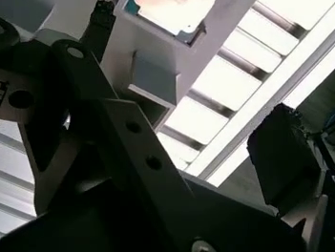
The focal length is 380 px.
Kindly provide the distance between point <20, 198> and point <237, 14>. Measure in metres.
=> 0.256m
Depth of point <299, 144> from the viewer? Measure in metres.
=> 0.131m
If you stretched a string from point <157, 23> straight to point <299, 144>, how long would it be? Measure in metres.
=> 0.131m
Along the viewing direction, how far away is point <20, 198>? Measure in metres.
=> 0.355m
